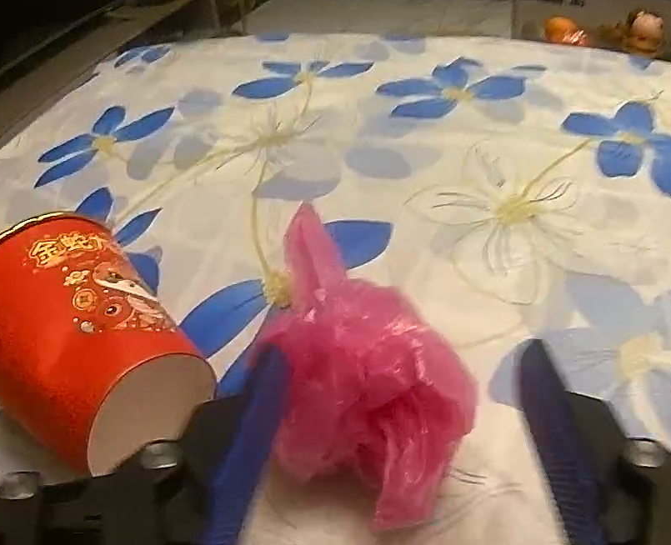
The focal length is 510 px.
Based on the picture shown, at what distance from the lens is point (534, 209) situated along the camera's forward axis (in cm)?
22.8

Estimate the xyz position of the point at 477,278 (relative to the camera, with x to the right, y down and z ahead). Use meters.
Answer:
(0.057, 0.003, 0.202)

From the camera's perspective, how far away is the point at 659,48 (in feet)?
2.827

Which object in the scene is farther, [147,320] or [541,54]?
[541,54]

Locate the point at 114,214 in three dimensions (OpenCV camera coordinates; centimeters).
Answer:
(-12.1, -2.9, 26.2)

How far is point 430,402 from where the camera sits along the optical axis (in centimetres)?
11.6

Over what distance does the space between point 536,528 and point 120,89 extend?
0.431 meters

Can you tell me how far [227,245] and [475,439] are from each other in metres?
0.139

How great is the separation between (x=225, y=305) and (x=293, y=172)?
3.70 inches

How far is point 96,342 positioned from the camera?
0.423ft

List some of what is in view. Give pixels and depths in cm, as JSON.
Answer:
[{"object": "crumpled pink bag", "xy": [379, 378], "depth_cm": 11.5}]

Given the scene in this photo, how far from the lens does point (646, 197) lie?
22.6cm

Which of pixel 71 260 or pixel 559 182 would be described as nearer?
pixel 71 260

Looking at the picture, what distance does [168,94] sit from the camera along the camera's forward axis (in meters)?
0.371

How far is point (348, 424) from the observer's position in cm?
12.0

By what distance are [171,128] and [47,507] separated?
0.295 metres

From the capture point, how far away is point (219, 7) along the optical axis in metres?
1.978

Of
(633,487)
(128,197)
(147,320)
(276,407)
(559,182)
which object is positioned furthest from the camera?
(128,197)
